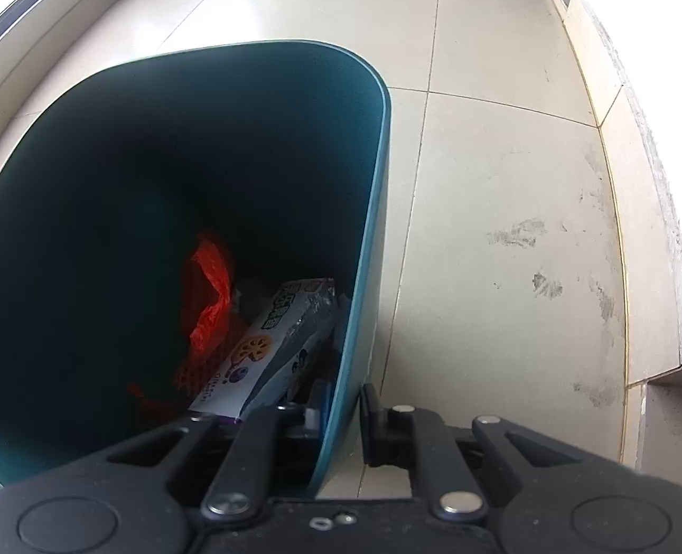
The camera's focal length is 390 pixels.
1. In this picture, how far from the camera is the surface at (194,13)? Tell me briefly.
I'd say 76.6 cm.
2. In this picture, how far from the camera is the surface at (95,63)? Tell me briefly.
I'd say 74.6 cm.
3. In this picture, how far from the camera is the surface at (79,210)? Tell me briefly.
I'd say 20.9 cm.
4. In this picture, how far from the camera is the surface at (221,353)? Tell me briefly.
I'd say 30.5 cm.
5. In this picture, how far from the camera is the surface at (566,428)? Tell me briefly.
I'd say 34.1 cm.
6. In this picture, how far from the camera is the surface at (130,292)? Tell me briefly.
I'd say 26.5 cm.
